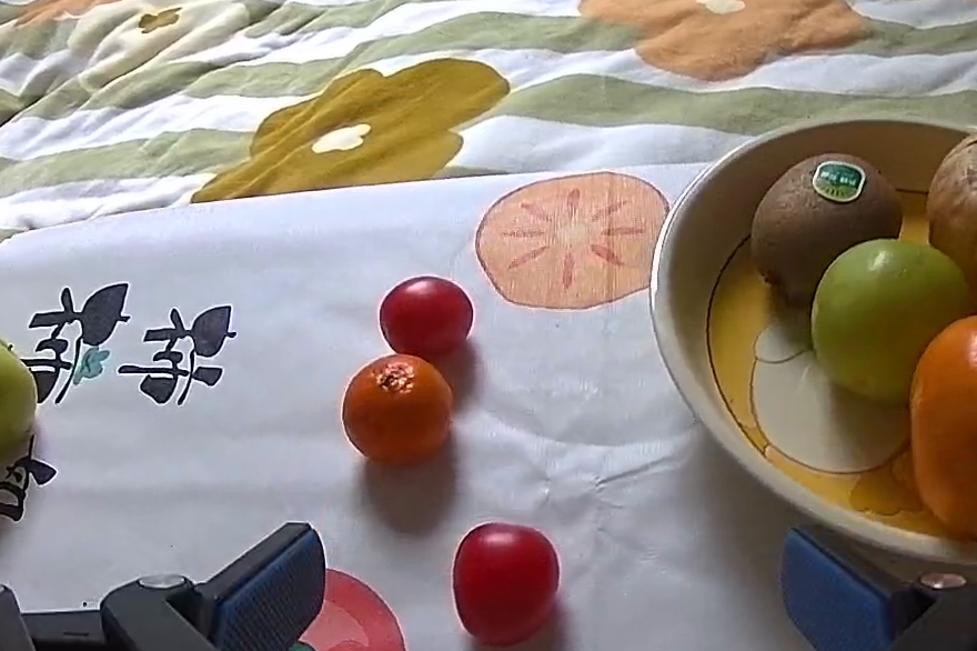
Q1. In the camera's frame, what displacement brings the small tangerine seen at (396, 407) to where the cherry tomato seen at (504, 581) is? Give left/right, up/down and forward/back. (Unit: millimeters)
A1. right 36, then down 45, then back 39

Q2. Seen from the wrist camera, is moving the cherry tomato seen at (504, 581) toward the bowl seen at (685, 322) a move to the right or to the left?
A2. right

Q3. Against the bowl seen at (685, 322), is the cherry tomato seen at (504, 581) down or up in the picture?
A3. down

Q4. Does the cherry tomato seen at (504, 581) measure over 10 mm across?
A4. Yes.

